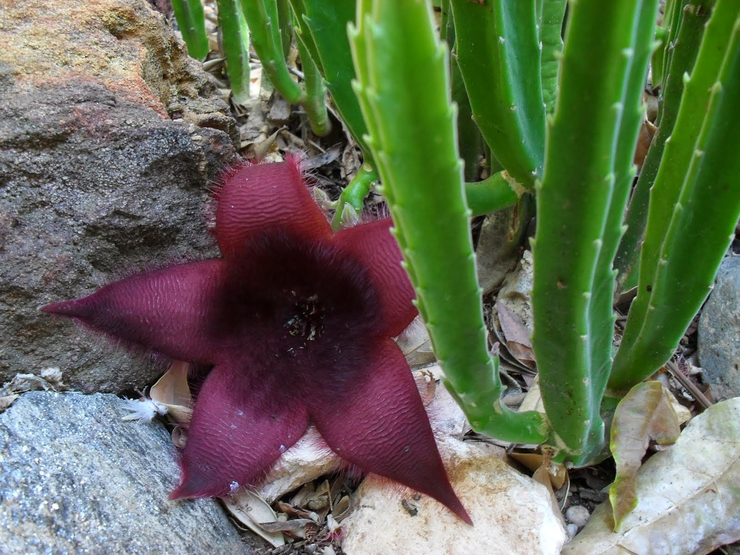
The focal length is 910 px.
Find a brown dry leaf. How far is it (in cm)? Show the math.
Location: (636, 439)
Opposite edges: (615, 529), (656, 381)
Size in the image = sqrt((656 - 615)^2 + (529 - 381)^2) = 154 px
Real size ≈ 4.6 cm
Depth = focal length * real size / size in the image = 910 * 4.6 / 154 = 27.2 cm
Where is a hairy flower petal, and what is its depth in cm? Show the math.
Location: (385, 426)
Opposite edges: (353, 380), (468, 522)
Size in the image = sqrt((468 - 353)^2 + (522 - 380)^2) = 183 px
Real size ≈ 5.6 cm
Depth = focal length * real size / size in the image = 910 * 5.6 / 183 = 27.8 cm
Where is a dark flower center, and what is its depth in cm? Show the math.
Location: (297, 300)
Opposite edges: (221, 290), (378, 311)
Size in the image = sqrt((378 - 221)^2 + (311 - 290)^2) = 158 px
Real size ≈ 5.3 cm
Depth = focal length * real size / size in the image = 910 * 5.3 / 158 = 30.5 cm
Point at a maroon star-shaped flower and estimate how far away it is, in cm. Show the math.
Location: (284, 340)
Opposite edges: (187, 263), (468, 518)
Size in the image = sqrt((468 - 187)^2 + (518 - 263)^2) = 379 px
Real size ≈ 12.3 cm
Depth = focal length * real size / size in the image = 910 * 12.3 / 379 = 29.5 cm
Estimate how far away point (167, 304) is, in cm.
29.3
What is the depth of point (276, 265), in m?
0.309
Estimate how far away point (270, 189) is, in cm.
30.1
